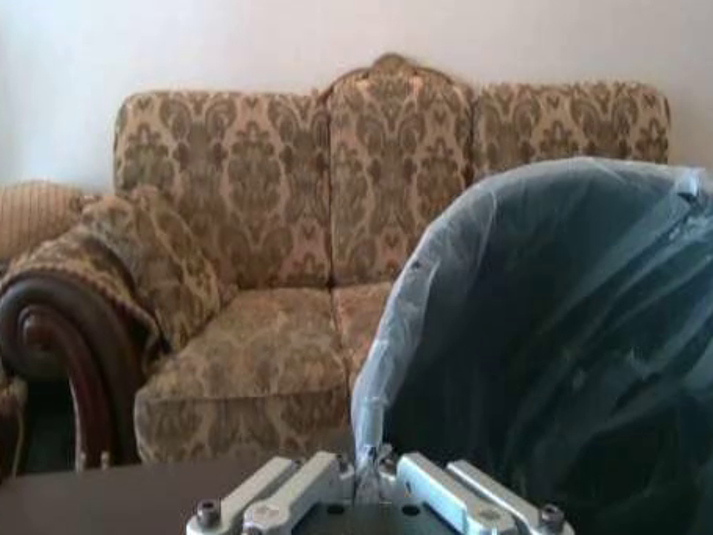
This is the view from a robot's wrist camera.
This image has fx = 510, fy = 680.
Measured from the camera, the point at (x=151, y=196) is 155 centimeters away.
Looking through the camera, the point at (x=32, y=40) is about 192 centimeters away.
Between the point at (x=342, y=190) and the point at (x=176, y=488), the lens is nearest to the point at (x=176, y=488).
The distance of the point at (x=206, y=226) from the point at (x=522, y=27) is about 143 centimeters.
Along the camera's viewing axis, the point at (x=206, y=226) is 177 centimeters out.
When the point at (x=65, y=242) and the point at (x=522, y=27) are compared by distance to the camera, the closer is the point at (x=65, y=242).
